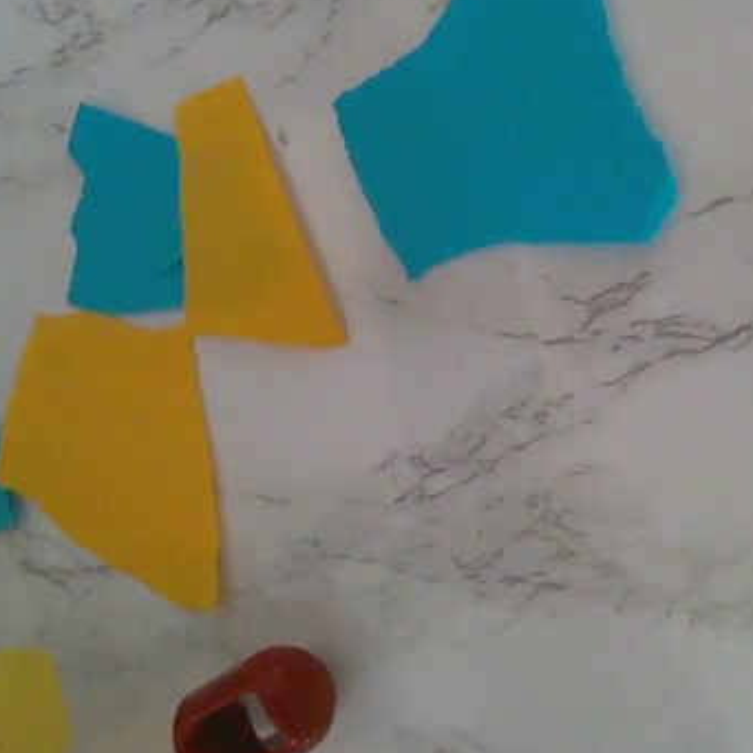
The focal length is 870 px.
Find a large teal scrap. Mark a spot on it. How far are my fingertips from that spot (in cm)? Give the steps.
Where the fingertips would meet: at (490, 696), depth ~ 9.3 cm
Large teal scrap: at (502, 133), depth ~ 18.1 cm
Forward = object depth - fingertip depth = 18.1 - 9.3 = 8.8 cm
Right of the fingertips ~ 0.3 cm
Down from the fingertips ~ -8.3 cm
Straight-line distance = sqrt(forward**2 + right**2 + down**2) = sqrt(8.8**2 + 0.3**2 + (-8.3)**2) = 12.1 cm
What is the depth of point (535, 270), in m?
0.179
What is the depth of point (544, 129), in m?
0.178
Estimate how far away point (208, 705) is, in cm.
18.1
